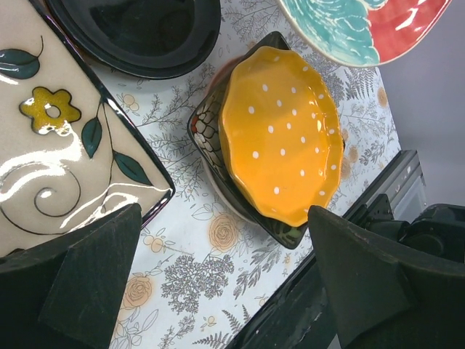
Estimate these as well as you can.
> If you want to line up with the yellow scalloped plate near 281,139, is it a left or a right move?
right
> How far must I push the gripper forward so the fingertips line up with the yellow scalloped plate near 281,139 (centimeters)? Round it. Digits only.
16
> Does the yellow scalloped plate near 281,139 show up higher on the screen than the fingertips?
yes
